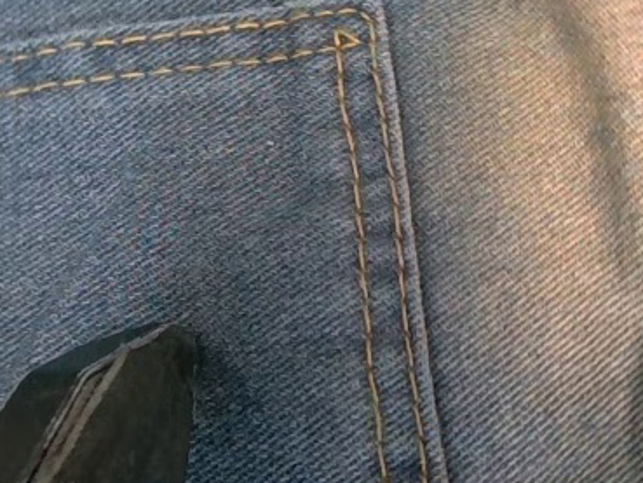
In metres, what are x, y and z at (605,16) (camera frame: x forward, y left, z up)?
(0.114, -0.049, 0.039)

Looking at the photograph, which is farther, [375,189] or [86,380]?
[375,189]

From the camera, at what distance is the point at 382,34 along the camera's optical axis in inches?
4.34

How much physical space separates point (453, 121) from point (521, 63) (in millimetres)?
16

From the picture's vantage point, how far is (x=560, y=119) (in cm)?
10.6

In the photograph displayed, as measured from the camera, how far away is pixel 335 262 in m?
0.101

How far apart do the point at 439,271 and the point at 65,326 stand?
0.180 ft

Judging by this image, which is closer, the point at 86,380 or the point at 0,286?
the point at 86,380

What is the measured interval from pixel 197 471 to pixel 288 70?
6.2 cm

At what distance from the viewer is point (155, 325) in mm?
96

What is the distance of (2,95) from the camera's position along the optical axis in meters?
0.114

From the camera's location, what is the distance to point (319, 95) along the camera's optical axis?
4.28 inches

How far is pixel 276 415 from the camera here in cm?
9.6

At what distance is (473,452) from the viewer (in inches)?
3.57

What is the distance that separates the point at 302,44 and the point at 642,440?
0.260ft

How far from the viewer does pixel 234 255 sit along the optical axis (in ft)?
0.340

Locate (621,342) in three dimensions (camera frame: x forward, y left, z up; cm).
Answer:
(9.4, -4.3, -1.5)

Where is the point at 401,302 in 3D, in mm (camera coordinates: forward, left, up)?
(98, -12, -9)

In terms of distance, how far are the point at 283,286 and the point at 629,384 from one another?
52 millimetres
